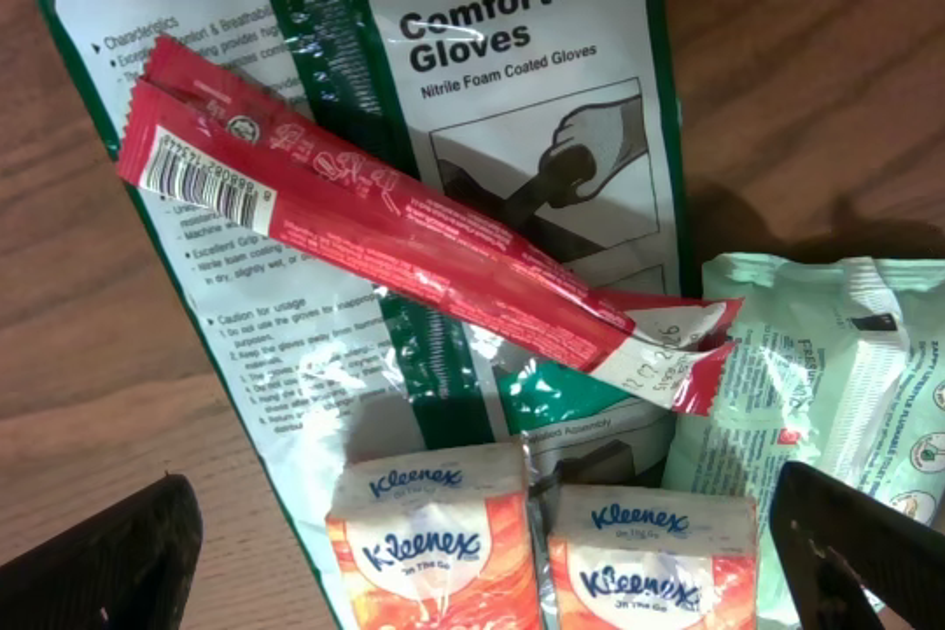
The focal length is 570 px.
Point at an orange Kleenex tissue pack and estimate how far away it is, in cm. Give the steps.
Pixel: (427, 518)
Edges: (336, 555), (529, 534)
Span in the image = √((529 - 336)² + (555 - 534)²) = 194 px
True span ≈ 4.9 cm
Depth = focal length × true span / span in the image = 570 × 4.9 / 194 = 14.4 cm
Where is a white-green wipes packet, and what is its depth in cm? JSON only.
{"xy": [870, 335], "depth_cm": 13.9}
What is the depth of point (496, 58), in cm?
12.5
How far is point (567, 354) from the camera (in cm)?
13.3
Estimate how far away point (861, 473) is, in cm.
15.5
